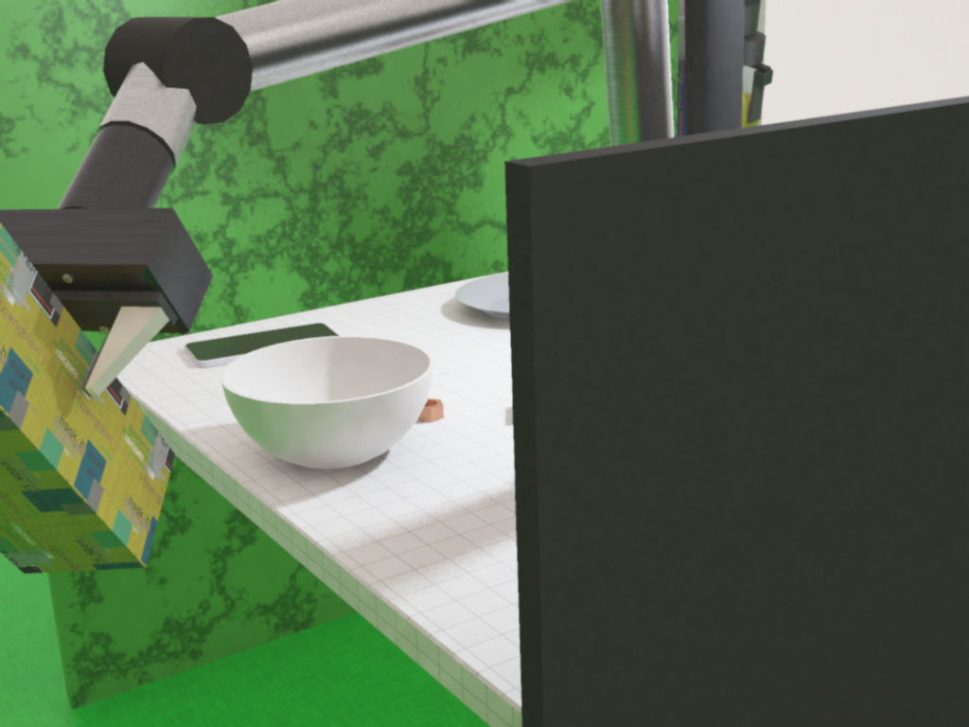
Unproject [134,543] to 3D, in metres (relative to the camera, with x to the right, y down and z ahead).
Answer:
(-0.181, 0.093, 0.638)

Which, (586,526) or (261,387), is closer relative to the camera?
(586,526)

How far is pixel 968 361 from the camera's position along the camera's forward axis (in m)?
0.771

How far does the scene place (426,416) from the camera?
1.103 m

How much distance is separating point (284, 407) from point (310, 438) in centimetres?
3.3

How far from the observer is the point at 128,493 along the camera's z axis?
0.635 metres

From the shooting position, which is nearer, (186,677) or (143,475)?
(143,475)

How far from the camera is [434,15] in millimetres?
787

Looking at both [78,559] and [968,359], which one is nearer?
[78,559]

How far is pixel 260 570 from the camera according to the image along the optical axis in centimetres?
189.0

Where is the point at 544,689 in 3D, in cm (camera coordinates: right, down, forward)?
(3.1, 16.8, 63.5)

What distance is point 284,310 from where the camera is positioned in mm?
1805

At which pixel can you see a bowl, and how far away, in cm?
(329, 380), 110.7 cm

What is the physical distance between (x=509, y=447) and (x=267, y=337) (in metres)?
0.412

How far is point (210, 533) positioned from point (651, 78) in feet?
3.846

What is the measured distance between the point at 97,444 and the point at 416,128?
1.307m

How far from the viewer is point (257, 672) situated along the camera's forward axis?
184.9 centimetres

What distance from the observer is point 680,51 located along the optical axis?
2.863 metres

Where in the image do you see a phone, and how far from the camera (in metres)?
[248, 343], 1.330 metres
